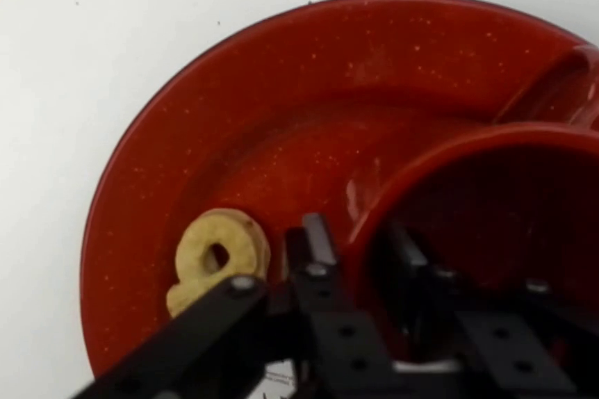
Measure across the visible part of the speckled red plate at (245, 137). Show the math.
True size: about 8.0 cm
Edge pixels: (228, 38), (328, 190)
Size in pixels = sqrt((328 - 228)^2 + (190 - 38)^2) = 182 px
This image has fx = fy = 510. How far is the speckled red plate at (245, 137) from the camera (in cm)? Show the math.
Distance = focal length * true size / size in pixels = 510 * 8.0 / 182 = 22.4 cm
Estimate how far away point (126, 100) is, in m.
0.242
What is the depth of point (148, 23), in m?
0.233
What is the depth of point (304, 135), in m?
0.229
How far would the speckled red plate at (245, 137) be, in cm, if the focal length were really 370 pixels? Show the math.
Distance = focal length * true size / size in pixels = 370 * 8.0 / 182 = 16.3 cm
